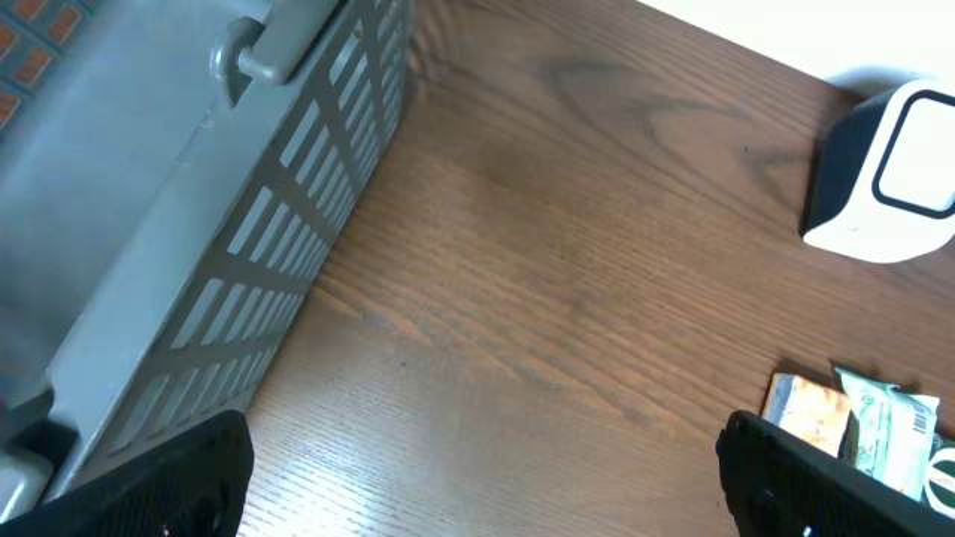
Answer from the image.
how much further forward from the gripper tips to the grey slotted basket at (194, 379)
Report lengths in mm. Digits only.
85
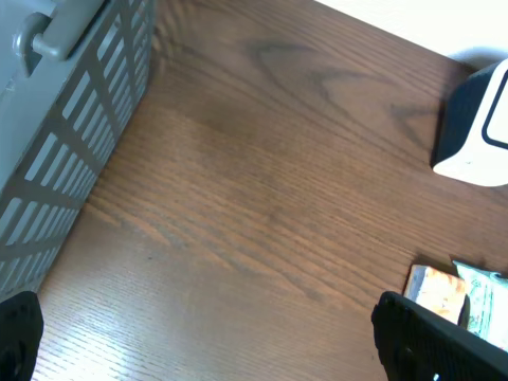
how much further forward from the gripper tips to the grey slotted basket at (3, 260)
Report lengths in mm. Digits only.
83
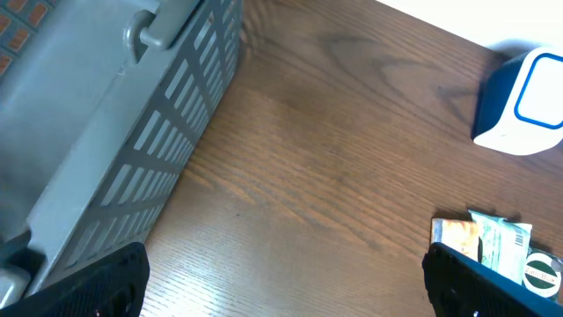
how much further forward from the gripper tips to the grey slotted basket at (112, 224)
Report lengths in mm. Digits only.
77
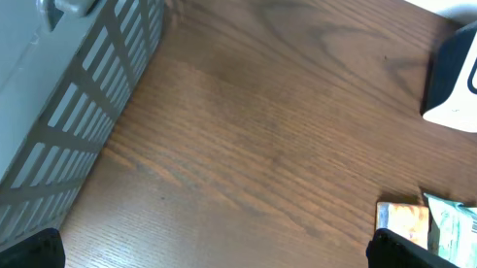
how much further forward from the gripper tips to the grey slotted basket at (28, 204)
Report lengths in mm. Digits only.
85
